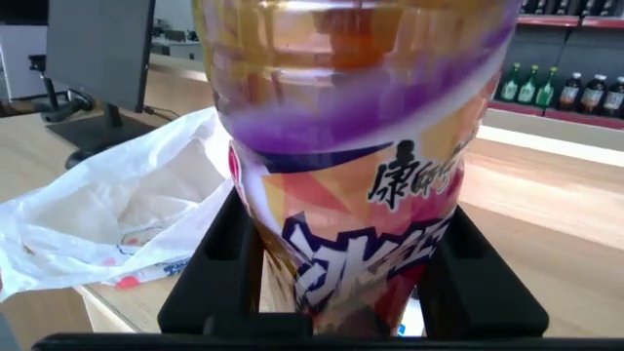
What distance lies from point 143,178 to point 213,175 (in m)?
0.092

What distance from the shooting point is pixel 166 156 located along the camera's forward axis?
44.8 centimetres

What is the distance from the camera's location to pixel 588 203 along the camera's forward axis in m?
0.439

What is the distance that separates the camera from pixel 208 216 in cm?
33.3

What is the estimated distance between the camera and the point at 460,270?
0.253 feet

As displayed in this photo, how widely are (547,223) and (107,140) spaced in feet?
2.720

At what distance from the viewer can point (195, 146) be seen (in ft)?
1.466

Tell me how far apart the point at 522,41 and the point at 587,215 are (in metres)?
1.534

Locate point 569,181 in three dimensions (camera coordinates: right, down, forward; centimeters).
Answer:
(36.7, 0.6, 44.2)

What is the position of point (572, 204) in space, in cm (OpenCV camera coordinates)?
(37.7, 3.8, 44.9)

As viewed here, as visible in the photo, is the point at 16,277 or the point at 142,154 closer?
the point at 16,277

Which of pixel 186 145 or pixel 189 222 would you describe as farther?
pixel 186 145

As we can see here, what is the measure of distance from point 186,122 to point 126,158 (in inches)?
3.70

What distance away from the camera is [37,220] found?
0.348 metres

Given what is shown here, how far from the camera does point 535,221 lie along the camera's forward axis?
18.92 inches

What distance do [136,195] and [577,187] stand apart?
61.2 centimetres

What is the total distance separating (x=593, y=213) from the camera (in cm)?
44.0

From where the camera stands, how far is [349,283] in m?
0.081

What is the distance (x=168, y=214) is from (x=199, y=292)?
1.294ft

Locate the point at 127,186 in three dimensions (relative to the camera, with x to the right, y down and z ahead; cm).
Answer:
(-24.1, 1.2, 41.9)
